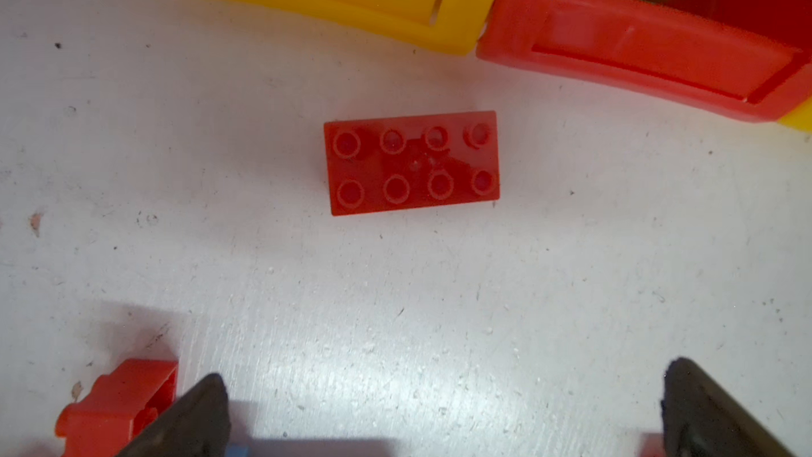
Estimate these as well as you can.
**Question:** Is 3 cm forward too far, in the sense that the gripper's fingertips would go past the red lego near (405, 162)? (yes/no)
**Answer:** No.

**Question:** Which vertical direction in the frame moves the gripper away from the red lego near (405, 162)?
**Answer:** down

